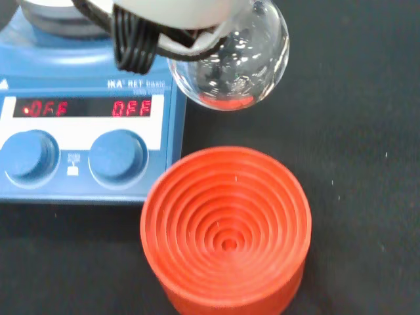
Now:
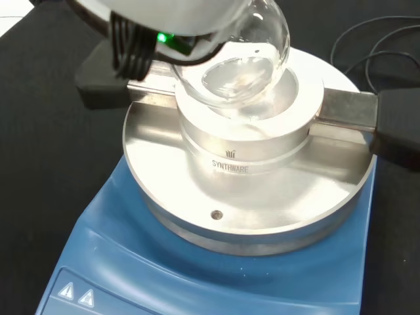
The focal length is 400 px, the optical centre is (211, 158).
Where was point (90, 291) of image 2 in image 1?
[5, 79]
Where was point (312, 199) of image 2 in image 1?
out of view
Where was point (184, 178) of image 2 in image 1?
out of view
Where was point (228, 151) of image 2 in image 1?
out of view
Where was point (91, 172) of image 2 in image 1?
hidden
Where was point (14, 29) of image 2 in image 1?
out of view
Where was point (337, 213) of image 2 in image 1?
out of view
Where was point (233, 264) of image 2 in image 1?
[100, 43]
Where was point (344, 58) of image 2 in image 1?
out of view
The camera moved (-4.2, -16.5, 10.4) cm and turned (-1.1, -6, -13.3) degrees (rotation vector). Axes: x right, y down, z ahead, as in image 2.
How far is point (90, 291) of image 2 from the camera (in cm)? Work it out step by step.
Same point in image 1: (5, 79)
Lens distortion: small
Without the rotation = (5, 79) rotated by (1.1, 6, 13.3) degrees = (77, 36)
Disparity in y = 36 - 291 = -255 px
Pixels from centre = 36 - 158 = -122 px
Depth = (focal length × move down - pixels from centre × move ahead) / disparity = (400 × (-16.5) - (-122) × 10.4) / (-255) = (-6600 - (-1268.8)) / (-255) = -5331.2 / (-255) = 20.9 cm
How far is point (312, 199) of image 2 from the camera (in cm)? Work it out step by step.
Same point in image 1: out of view, so can't triangulate
Depth ≈ 19.9 cm
